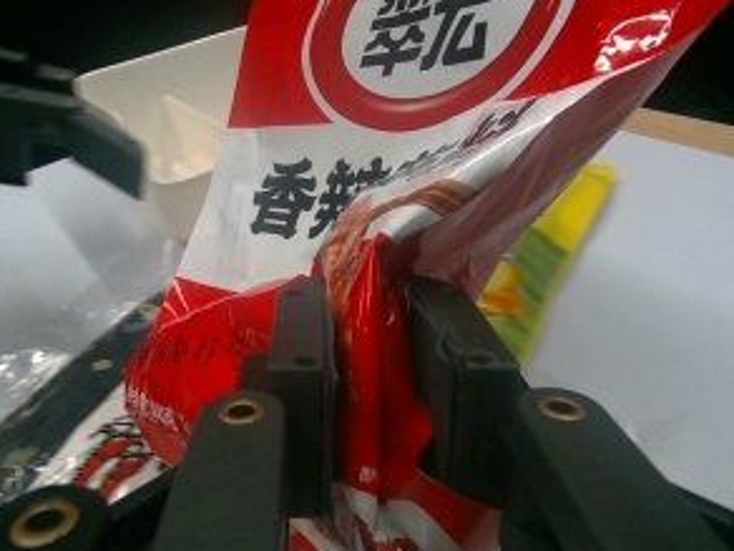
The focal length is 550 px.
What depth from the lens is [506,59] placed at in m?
0.112

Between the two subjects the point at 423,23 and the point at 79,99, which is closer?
the point at 423,23

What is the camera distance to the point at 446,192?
0.090m

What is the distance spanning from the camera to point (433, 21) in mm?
130

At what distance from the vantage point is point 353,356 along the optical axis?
3.36 inches

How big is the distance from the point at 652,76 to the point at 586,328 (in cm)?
18.6

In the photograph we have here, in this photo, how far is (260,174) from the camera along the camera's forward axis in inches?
6.61

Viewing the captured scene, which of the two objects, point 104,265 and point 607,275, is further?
point 104,265

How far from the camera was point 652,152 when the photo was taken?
395 mm

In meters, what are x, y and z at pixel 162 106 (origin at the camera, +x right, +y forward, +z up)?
(-0.160, 0.415, 0.132)

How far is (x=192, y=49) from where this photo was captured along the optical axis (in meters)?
0.415

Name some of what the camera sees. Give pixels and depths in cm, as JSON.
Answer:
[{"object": "crumpled red bag", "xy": [441, 96], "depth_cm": 12.7}]

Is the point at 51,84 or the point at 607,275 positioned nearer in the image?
the point at 51,84

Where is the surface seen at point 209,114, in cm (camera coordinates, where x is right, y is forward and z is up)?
(-12.8, 43.6, 13.1)

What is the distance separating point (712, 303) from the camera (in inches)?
10.56

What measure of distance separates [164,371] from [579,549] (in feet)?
0.381

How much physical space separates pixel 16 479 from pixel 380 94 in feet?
0.590

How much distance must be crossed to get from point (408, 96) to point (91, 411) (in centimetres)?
16.2
